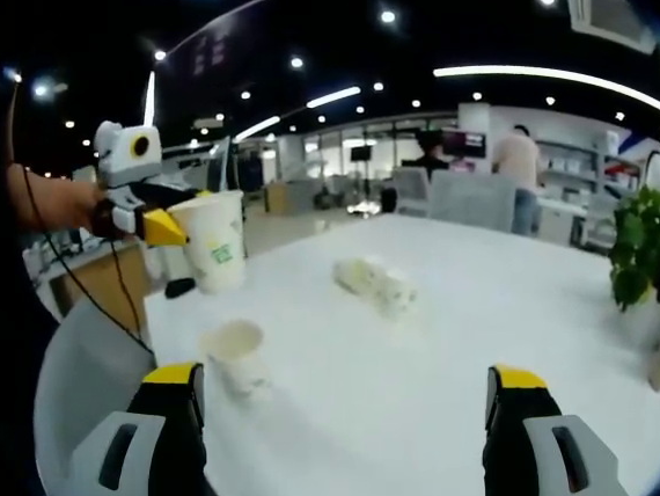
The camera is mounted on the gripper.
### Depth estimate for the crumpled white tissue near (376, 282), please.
Measured from the camera, the crumpled white tissue near (376, 282) is 0.41 metres away.

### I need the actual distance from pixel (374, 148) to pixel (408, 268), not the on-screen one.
The direct distance between pixel (374, 148) and pixel (408, 268) works out to 5.76 metres.

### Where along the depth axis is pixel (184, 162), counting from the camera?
Looking through the camera, pixel (184, 162) is about 5.40 metres away.

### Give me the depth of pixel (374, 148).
Pixel (374, 148) appears at a camera distance of 5.70 metres.

